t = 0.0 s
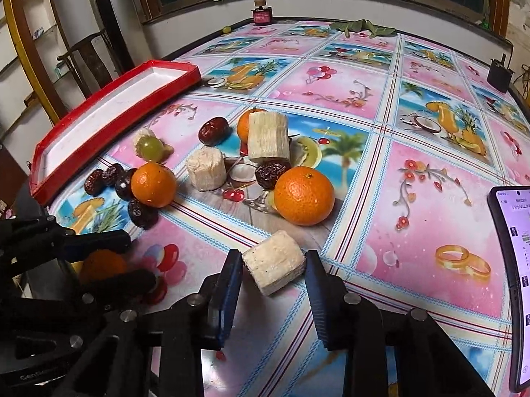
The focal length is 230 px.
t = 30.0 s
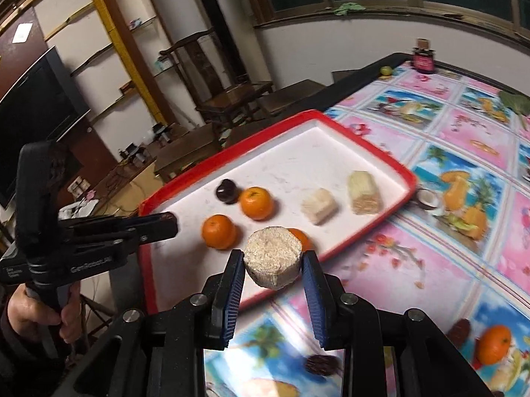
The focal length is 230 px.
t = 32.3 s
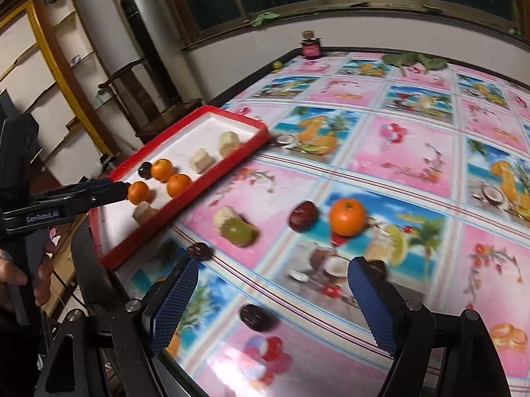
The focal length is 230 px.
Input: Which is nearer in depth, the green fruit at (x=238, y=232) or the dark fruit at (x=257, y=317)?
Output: Should be the dark fruit.
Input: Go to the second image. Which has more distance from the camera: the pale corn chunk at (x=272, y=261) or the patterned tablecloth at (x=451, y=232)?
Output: I'd go with the patterned tablecloth.
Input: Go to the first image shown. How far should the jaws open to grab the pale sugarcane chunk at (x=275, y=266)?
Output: Somewhere near 0.03 m.
